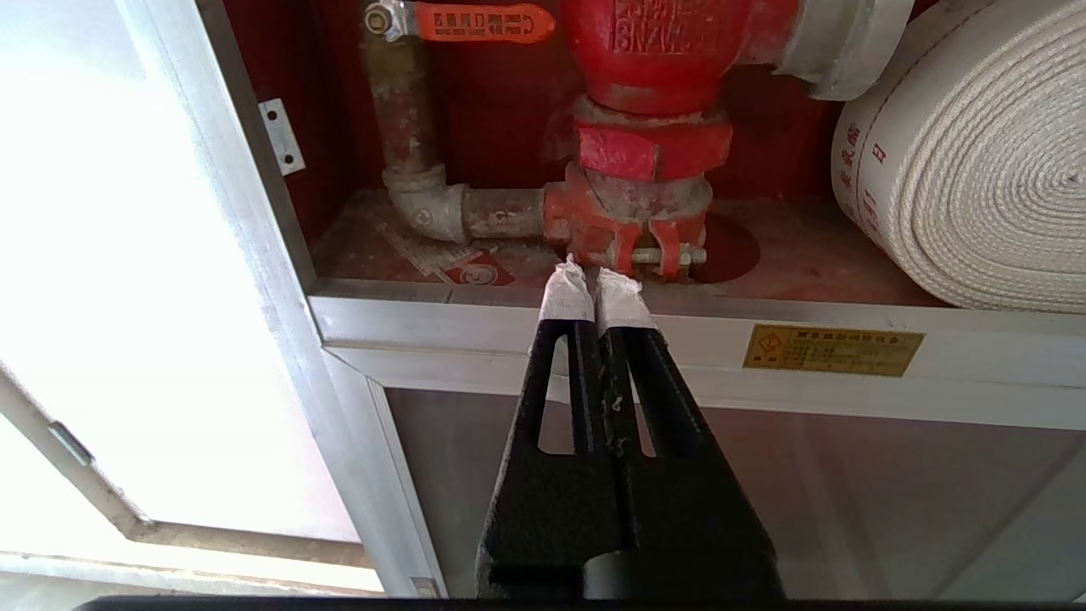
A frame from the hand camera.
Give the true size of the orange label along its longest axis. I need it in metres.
0.092 m.
